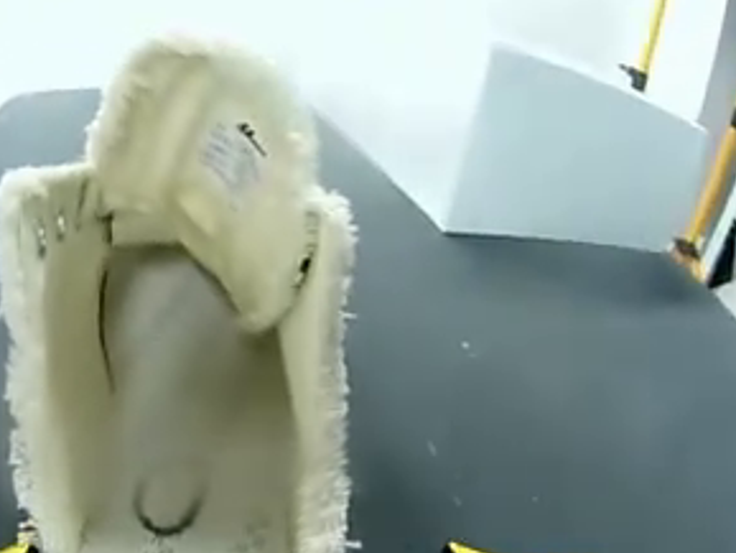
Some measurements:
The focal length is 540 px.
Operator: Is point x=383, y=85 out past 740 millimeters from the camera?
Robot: nope
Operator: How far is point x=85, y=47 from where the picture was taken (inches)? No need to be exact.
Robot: Around 49 inches.
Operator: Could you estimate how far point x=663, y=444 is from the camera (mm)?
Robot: 249 millimeters, roughly.
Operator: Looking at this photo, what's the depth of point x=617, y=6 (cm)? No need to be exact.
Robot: It's 163 centimeters away.
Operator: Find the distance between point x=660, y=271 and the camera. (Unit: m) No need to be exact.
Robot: That's 0.47 meters.
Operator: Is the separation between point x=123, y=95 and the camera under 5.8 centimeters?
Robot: nope
